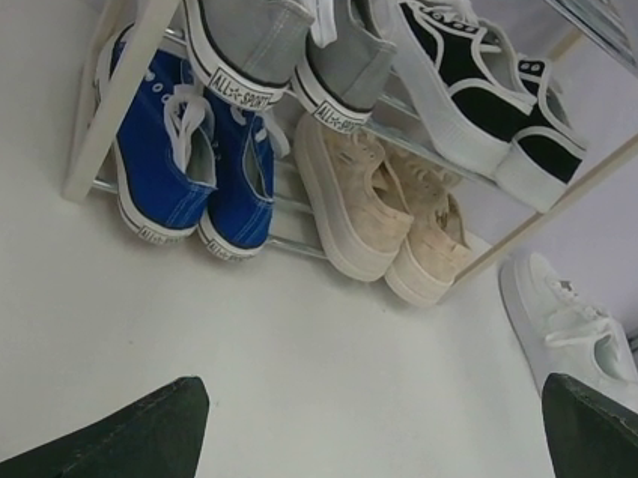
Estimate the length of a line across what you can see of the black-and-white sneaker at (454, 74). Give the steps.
Real size ≈ 10.6 cm
Opposite edges: (411, 97), (510, 47)
Size in pixels = √((510 − 411)² + (97 − 47)²) = 111 px
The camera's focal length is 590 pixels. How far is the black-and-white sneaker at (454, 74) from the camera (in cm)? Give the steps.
Depth = focal length × real size / size in pixels = 590 × 10.6 / 111 = 56.3 cm
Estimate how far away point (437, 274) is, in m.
0.647
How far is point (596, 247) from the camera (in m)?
0.951
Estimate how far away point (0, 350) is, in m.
0.406
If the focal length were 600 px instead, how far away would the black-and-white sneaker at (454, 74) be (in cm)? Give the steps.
Depth = focal length × real size / size in pixels = 600 × 10.6 / 111 = 57.3 cm
